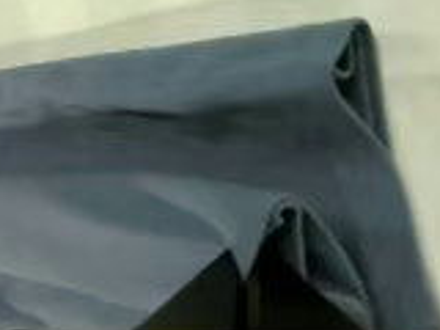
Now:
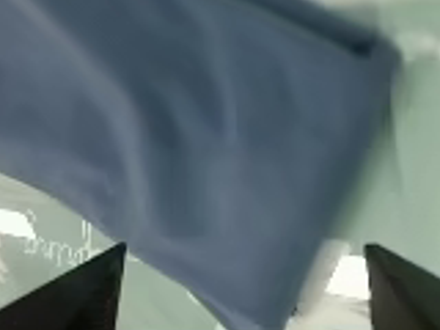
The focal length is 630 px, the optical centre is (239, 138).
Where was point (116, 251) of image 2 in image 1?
on the gripper
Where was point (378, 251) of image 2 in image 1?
on the gripper
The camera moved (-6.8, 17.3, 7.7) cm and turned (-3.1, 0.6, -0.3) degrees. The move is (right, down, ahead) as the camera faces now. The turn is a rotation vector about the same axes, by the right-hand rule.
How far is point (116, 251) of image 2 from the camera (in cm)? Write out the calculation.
In image 1: it moves with the camera, so can't triangulate
Depth ≈ 18.8 cm
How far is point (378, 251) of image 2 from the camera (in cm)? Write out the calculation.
In image 1: it moves with the camera, so can't triangulate
Depth ≈ 18.8 cm
